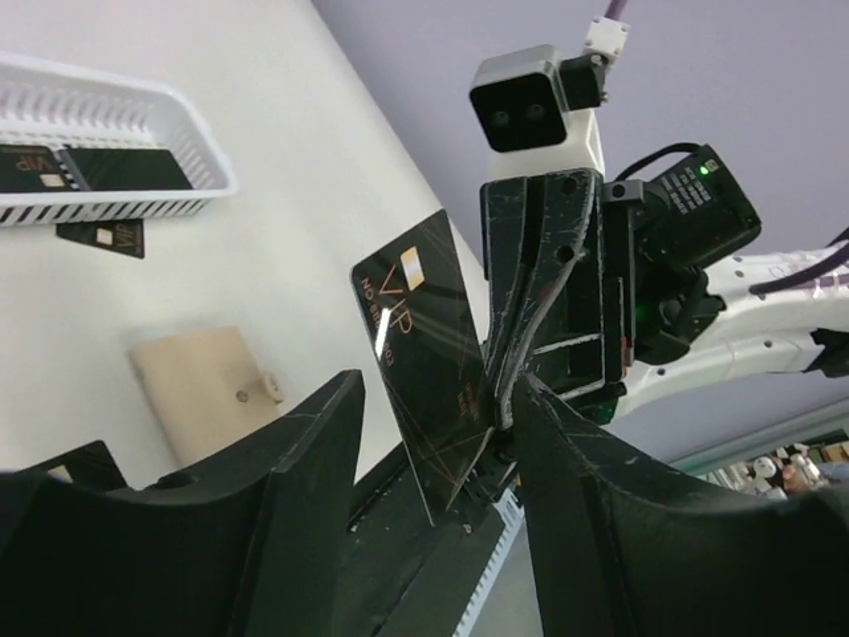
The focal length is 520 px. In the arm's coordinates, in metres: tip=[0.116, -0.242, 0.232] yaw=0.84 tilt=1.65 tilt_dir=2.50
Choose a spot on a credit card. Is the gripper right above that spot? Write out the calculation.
Credit card: pixel (425, 358)
Spot straight below the gripper: (424, 392)
Error right in the image ≈ -0.003 m
Error up in the image ≈ 0.008 m
Image right, in the arm's axes = (cos(yaw), sin(yaw)) = (cos(0.84), sin(0.84)) = (0.667, 0.745)
Image up, in the arm's axes = (-sin(yaw), cos(yaw)) = (-0.745, 0.667)
Move = error right × image right + error up × image up = -0.003 × (0.667, 0.745) + 0.008 × (-0.745, 0.667) = (-0.008, 0.003) m
Target = tip + move = (0.116, -0.242) + (-0.008, 0.003) = (0.108, -0.239) m
Length of the move = √((-0.008)² + 0.003²) = 0.009 m
Lined up (within 0.02 m)? 0.009 < 0.02, so yes
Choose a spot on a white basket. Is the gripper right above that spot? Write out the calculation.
White basket: pixel (131, 206)
Spot straight below the gripper: (424, 392)
Error right in the image ≈ -0.097 m
Error up in the image ≈ 0.203 m
Image right, in the arm's axes = (cos(yaw), sin(yaw)) = (cos(0.84), sin(0.84)) = (0.667, 0.745)
Image up, in the arm's axes = (-sin(yaw), cos(yaw)) = (-0.745, 0.667)
Move = error right × image right + error up × image up = -0.097 × (0.667, 0.745) + 0.203 × (-0.745, 0.667) = (-0.216, 0.063) m
Target = tip + move = (0.116, -0.242) + (-0.216, 0.063) = (-0.100, -0.179) m
Length of the move = √((-0.216)² + 0.063²) = 0.225 m
Lined up (within 0.02 m)? 0.225 ≥ 0.02, so no
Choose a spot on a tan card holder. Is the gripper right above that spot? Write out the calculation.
Tan card holder: pixel (200, 386)
Spot straight below the gripper: (424, 392)
Error right in the image ≈ -0.005 m
Error up in the image ≈ 0.111 m
Image right, in the arm's axes = (cos(yaw), sin(yaw)) = (cos(0.84), sin(0.84)) = (0.667, 0.745)
Image up, in the arm's axes = (-sin(yaw), cos(yaw)) = (-0.745, 0.667)
Move = error right × image right + error up × image up = -0.005 × (0.667, 0.745) + 0.111 × (-0.745, 0.667) = (-0.086, 0.070) m
Target = tip + move = (0.116, -0.242) + (-0.086, 0.070) = (0.030, -0.172) m
Length of the move = √((-0.086)² + 0.070²) = 0.111 m
Lined up (within 0.02 m)? 0.111 ≥ 0.02, so no
